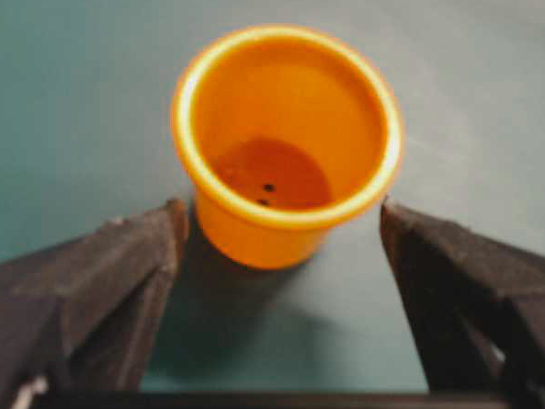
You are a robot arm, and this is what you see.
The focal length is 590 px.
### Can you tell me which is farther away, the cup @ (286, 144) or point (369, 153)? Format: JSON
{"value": "cup @ (286, 144)"}

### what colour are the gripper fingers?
Dark grey-brown

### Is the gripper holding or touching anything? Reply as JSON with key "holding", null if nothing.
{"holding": null}

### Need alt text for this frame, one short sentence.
A cup sits upright on a plain surface between two gripper fingers.

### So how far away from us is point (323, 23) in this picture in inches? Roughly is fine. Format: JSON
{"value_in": 9}

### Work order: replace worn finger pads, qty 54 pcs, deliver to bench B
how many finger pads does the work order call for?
54 pcs

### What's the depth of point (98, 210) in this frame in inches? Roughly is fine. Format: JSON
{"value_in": 8}

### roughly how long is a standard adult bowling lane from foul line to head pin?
It's 60 feet, or about 18.3 metres.

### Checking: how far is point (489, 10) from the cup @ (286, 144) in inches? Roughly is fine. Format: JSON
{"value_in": 5}

